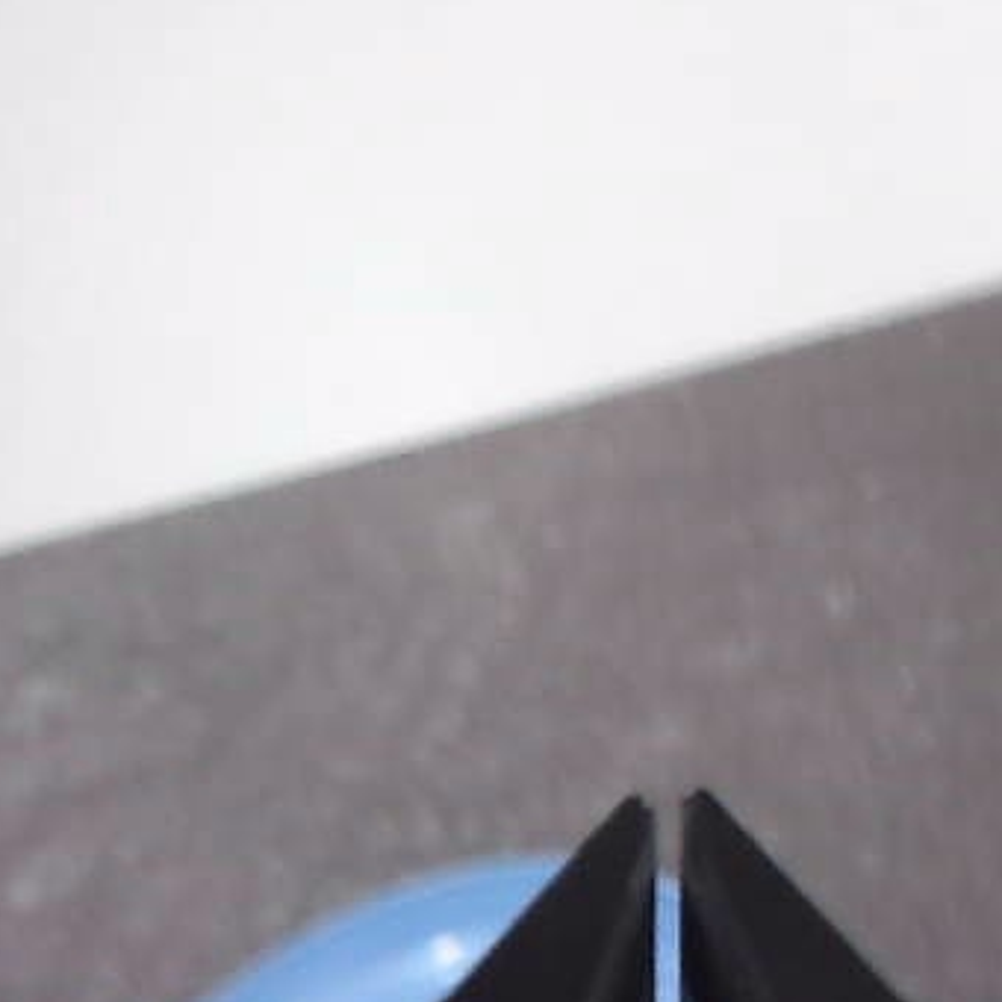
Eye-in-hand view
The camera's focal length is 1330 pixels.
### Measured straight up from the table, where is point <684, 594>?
about 0.000 metres

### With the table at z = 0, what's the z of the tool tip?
about 0.186 metres

